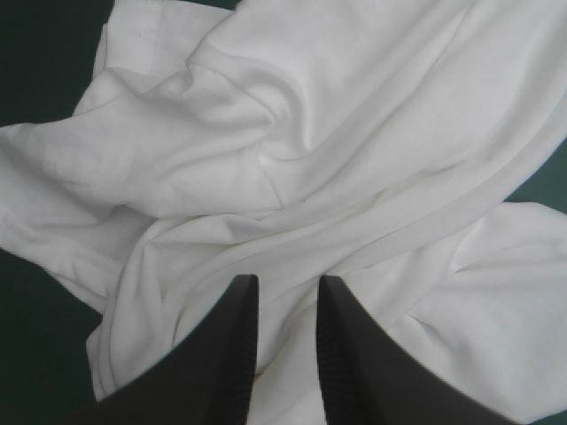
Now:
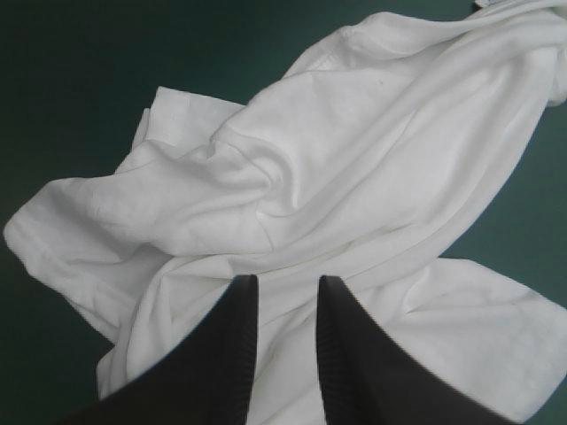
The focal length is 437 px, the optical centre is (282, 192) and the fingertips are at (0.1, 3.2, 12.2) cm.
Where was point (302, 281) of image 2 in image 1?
[320, 245]
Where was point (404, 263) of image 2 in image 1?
[454, 216]
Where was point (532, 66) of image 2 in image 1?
out of view
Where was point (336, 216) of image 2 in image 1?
[362, 159]
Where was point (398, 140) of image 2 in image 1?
[446, 48]
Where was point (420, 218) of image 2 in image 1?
[476, 154]
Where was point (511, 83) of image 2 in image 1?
out of view
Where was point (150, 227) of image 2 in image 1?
[122, 185]
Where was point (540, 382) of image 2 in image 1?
out of view
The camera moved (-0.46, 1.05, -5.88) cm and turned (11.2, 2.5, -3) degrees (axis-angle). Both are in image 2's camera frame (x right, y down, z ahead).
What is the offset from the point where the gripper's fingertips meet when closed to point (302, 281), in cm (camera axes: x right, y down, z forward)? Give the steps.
Match in image 1: (320, 245)
Lens distortion: small
Without the rotation = (320, 245) rotated by (-11.2, -2.5, 3) degrees = (297, 336)
Parallax in y = 336 − 281 = 55 px
Pixels from centre = 336 − 192 = 144 px
Depth = (focal length × move down − pixels from centre × move ahead) ÷ parallax = (437 × 1.05 − 144 × (-5.88)) ÷ 55 = (458.85 − (-846.72)) ÷ 55 = 1305.57 ÷ 55 = 23.7 cm
Right of the camera = (x − centre x) × depth ÷ focal length = (302 − 282) × 23.7 ÷ 437 = 1.1 cm
Down from the camera = (y − centre y) × depth ÷ focal length = (281 − 192) × 23.7 ÷ 437 = 4.8 cm
Offset = (right, down, depth) − fingertips = (1.1, 4.8, 23.7) − (0.1, 3.2, 12.2) = (1.0, 1.6, 11.5) cm
Would closing now pinch that exact spot? no
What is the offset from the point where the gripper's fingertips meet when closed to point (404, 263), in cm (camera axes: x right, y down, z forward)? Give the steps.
Match in image 1: (454, 216)
Lens distortion: small
Without the rotation = (454, 216) rotated by (-11.2, -2.5, 3) degrees = (434, 311)
Parallax in y = 311 − 263 = 48 px
Pixels from centre = 311 − 192 = 119 px
Depth = (focal length × move down − pixels from centre × move ahead) ÷ parallax = (437 × 1.05 − 119 × (-5.88)) ÷ 48 = (458.85 − (-699.72)) ÷ 48 = 1158.57 ÷ 48 = 24.1 cm
Right of the camera = (x − centre x) × depth ÷ focal length = (404 − 282) × 24.1 ÷ 437 = 6.7 cm
Down from the camera = (y − centre y) × depth ÷ focal length = (263 − 192) × 24.1 ÷ 437 = 3.9 cm
Offset = (right, down, depth) − fingertips = (6.7, 3.9, 24.1) − (0.1, 3.2, 12.2) = (6.6, 0.7, 11.9) cm
Would closing now pinch that exact spot? no
